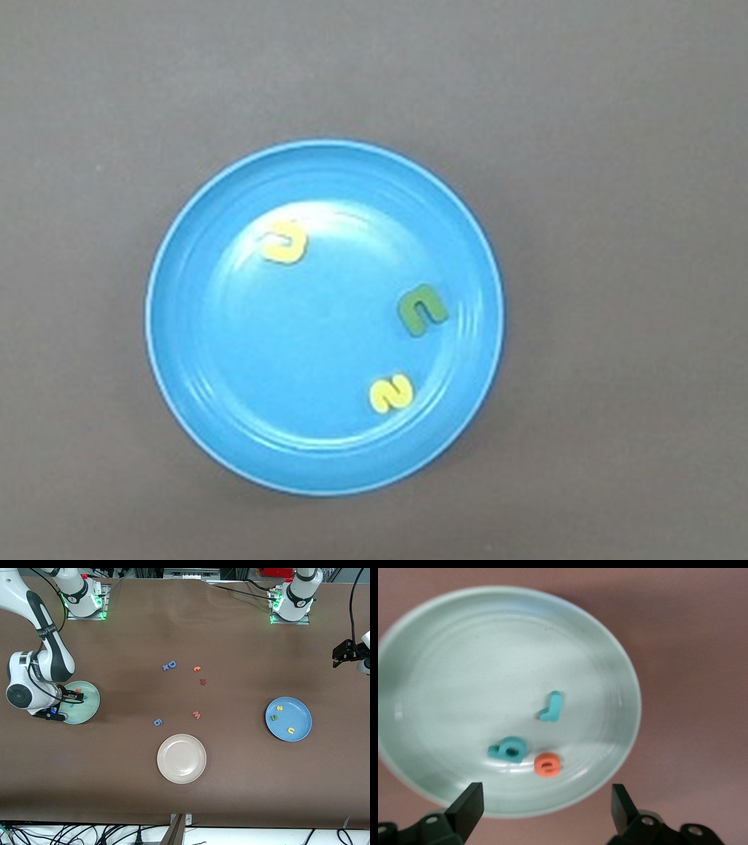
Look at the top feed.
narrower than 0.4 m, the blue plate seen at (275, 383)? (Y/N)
Y

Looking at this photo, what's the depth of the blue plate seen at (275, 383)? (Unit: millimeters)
555

